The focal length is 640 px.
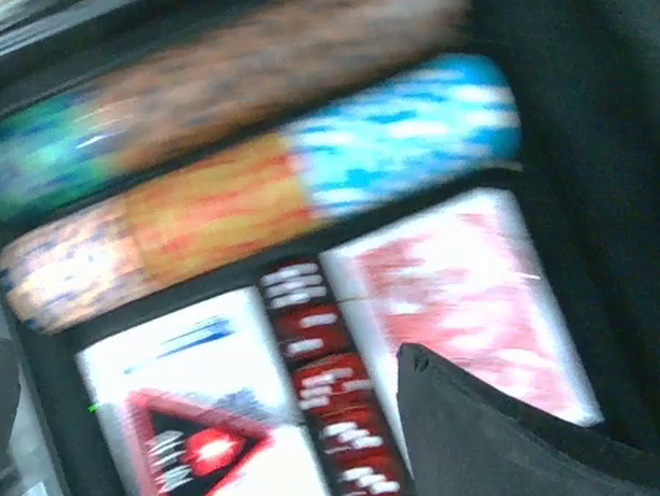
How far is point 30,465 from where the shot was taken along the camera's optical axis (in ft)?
0.674

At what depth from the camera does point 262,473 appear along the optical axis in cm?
23.1

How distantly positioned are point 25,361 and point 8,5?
0.156 meters

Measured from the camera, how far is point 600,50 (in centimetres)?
21.9

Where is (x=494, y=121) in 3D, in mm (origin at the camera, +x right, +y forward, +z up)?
(55, 230, 43)

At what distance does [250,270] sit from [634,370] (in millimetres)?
135

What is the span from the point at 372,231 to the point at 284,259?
3.4 centimetres

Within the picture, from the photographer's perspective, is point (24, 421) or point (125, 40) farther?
point (125, 40)

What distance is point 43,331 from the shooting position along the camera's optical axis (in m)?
0.222

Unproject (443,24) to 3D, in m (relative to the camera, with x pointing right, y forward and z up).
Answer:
(0.039, 0.236, 0.078)

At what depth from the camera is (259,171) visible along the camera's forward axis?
0.732 ft

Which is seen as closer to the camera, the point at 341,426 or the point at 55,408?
the point at 55,408

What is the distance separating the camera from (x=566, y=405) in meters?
0.242

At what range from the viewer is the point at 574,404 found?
242mm

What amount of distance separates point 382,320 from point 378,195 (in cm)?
4.6

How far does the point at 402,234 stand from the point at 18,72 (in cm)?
15.6

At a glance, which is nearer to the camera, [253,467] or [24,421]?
[24,421]

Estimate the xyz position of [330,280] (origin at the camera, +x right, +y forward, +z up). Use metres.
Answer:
(-0.001, 0.243, -0.012)

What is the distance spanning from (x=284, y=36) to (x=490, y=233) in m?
0.103

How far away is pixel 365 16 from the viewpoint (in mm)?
231

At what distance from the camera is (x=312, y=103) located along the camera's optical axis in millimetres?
238
